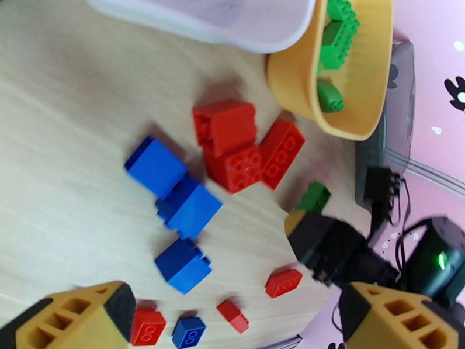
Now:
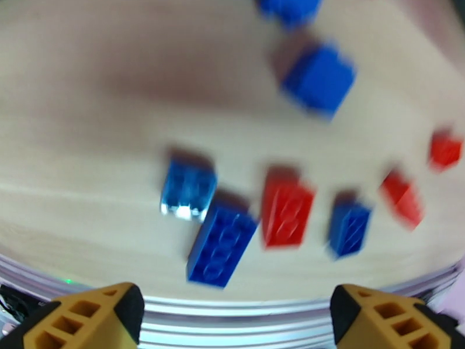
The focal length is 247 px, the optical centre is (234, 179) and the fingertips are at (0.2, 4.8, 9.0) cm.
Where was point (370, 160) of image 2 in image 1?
[211, 295]
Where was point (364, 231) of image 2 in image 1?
[199, 336]
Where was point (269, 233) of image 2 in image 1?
[136, 338]
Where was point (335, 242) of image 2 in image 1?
[178, 340]
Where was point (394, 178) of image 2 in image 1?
[228, 305]
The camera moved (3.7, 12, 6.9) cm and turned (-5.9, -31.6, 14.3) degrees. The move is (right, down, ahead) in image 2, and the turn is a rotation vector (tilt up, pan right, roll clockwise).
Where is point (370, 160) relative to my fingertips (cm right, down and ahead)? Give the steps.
In image 1: (211, 295)
Lens distortion: too large to triangulate
Depth ≈ 19.8 cm
Right of the camera ≈ 12.4 cm
Down from the camera ≈ -1.7 cm
From the fingertips = (right, down, depth) - fingertips = (12.4, -1.7, 19.8) - (0.2, 4.8, 9.0) = (12.2, -6.5, 10.8) cm
Between the fingers? no
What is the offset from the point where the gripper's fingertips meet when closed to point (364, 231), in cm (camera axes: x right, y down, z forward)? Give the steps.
In image 1: (199, 336)
Lens distortion: too large to triangulate
Depth ≈ 19.6 cm
Right of the camera ≈ 11.7 cm
Down from the camera ≈ 4.7 cm
From the fingertips = (right, down, depth) - fingertips = (11.7, 4.7, 19.6) - (0.2, 4.8, 9.0) = (11.5, -0.1, 10.6) cm
Between the fingers? no
